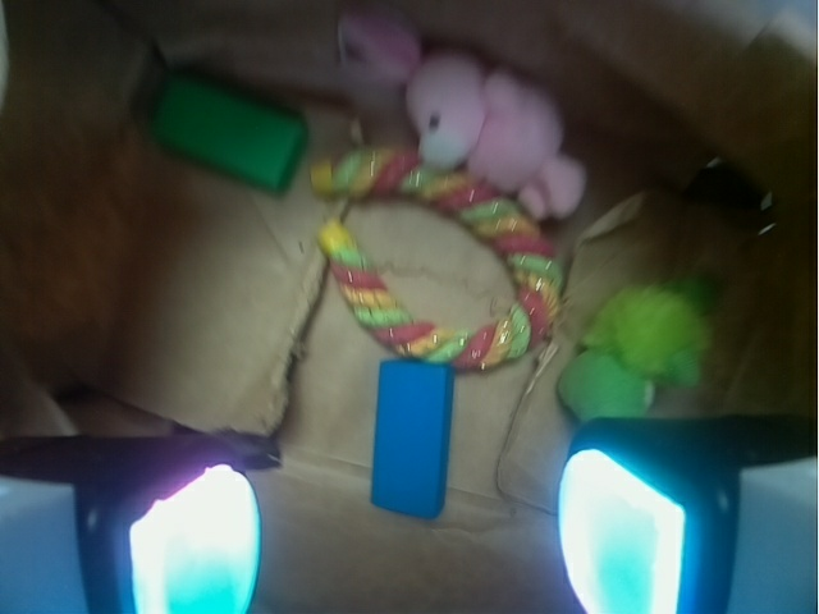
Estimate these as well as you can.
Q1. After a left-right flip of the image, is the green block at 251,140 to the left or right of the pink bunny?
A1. right

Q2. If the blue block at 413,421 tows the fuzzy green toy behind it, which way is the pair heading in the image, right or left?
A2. left

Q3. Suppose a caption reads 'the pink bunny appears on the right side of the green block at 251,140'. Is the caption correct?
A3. yes

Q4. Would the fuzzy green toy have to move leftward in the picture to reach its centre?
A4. yes

